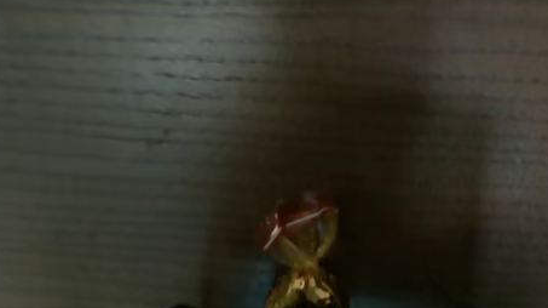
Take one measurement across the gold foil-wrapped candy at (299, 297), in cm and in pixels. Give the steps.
True size ≈ 1.6 cm
Opposite edges: (269, 297), (342, 297)
Size in the image = 342 - 269 = 73 px
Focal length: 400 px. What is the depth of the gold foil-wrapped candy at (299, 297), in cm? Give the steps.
Depth = focal length * true size / size in the image = 400 * 1.6 / 73 = 8.8 cm
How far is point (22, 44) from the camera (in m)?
0.084
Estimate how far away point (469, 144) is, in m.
0.090
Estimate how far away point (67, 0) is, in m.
0.081
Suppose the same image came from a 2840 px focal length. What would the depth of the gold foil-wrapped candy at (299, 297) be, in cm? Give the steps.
Depth = focal length * true size / size in the image = 2840 * 1.6 / 73 = 62.2 cm
